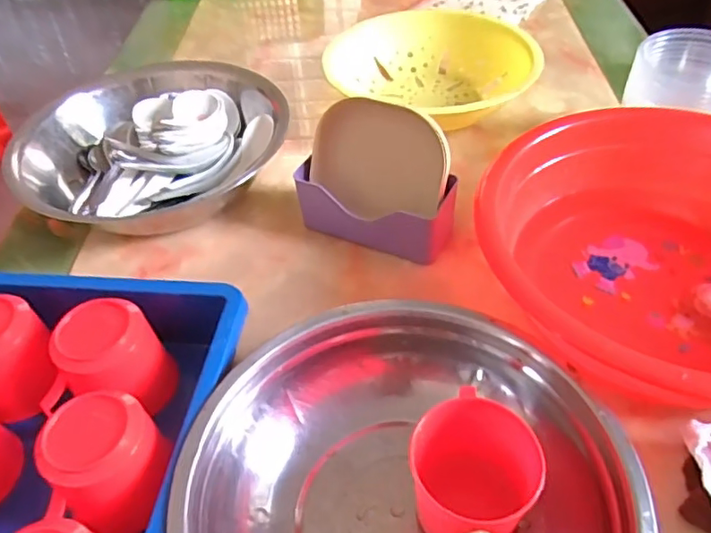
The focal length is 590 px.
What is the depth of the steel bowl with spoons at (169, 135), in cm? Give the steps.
Endpoints: (5, 183), (290, 117)
Physical span: about 31.3 cm
Span in pixels = sqrt((290 - 5)^2 + (183 - 117)^2) = 293 px
Depth = focal length * physical span / span in pixels = 590 * 31.3 / 293 = 63.0 cm
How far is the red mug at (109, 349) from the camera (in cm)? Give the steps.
Endpoints: (50, 358), (173, 359)
Physical span: about 9.0 cm
Span in pixels = sqrt((173 - 50)^2 + (359 - 358)^2) = 123 px
Depth = focal length * physical span / span in pixels = 590 * 9.0 / 123 = 43.2 cm
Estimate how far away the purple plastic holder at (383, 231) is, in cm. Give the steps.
Endpoints: (298, 201), (454, 222)
Physical span: about 15.0 cm
Span in pixels = sqrt((454 - 298)^2 + (222 - 201)^2) = 157 px
Depth = focal length * physical span / span in pixels = 590 * 15.0 / 157 = 56.4 cm
